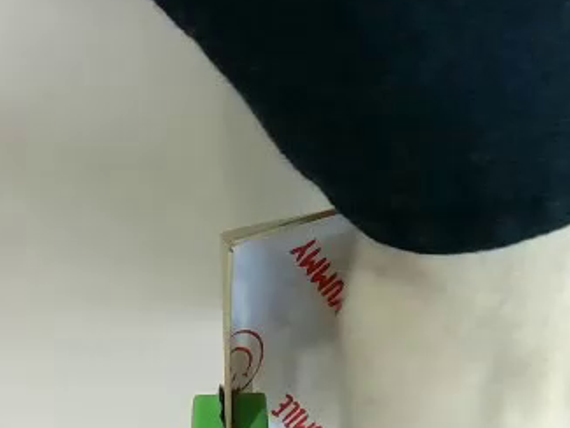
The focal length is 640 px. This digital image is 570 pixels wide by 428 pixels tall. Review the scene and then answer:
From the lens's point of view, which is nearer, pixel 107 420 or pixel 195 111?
pixel 195 111

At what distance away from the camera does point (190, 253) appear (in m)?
0.346

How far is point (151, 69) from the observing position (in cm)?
31.6

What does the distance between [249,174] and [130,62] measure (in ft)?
0.286

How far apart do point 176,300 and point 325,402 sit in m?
0.206

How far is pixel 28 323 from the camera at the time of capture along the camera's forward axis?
34.0 cm

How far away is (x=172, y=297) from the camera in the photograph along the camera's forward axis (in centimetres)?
35.2

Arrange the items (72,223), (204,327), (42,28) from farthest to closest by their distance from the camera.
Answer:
(204,327) → (72,223) → (42,28)

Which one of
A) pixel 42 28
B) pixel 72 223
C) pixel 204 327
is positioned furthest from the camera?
pixel 204 327

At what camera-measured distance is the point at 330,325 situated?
15.3 centimetres

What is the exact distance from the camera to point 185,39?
316 millimetres

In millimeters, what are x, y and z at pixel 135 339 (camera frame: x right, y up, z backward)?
(-86, -72, -354)

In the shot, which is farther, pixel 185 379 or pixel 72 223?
pixel 185 379

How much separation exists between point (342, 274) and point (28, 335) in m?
0.257

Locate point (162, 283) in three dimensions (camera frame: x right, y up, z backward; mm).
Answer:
(-68, -39, -348)

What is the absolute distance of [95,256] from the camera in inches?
13.26

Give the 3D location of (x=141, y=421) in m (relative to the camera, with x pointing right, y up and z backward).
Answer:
(-0.088, -0.128, -0.370)

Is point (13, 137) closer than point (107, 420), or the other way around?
point (13, 137)

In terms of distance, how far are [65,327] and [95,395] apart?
0.049 m

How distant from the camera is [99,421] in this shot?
0.365 m

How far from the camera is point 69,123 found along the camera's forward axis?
12.42 inches

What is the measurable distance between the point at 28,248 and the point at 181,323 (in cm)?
9.7

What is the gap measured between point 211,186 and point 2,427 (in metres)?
0.202
